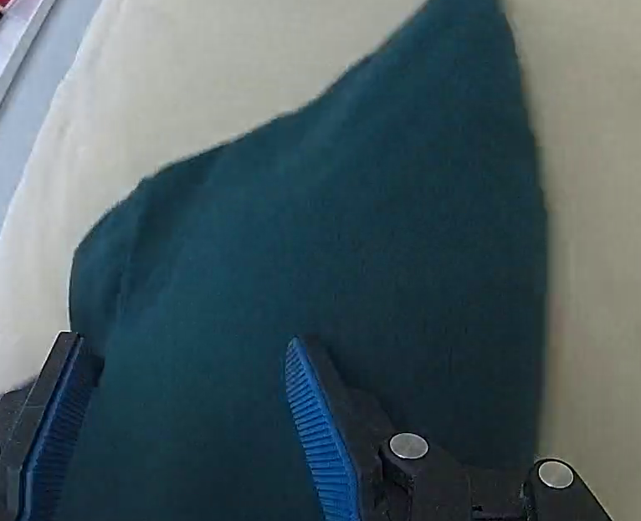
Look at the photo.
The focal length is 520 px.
Prompt: whats closer to the camera the surface at 32,479 or the surface at 494,309
Response: surface at 32,479

Prompt: Estimate how far the surface at 536,268 lies from the surface at 622,92 in the physical scene. (in centimeters)
Response: 7.2

Prompt: Depth estimate for the surface at 362,46, please. (in centimeters)
Response: 23.3

Prompt: Of the two, the surface at 492,52 and the surface at 536,268, which one is farther back?
Response: surface at 492,52

